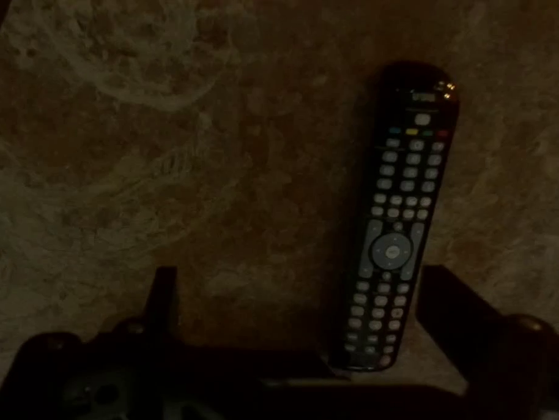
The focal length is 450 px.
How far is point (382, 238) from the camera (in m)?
0.276
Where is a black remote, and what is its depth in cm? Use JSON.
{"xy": [419, 97], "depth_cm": 25.2}
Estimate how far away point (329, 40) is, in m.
0.274
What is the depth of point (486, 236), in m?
0.321
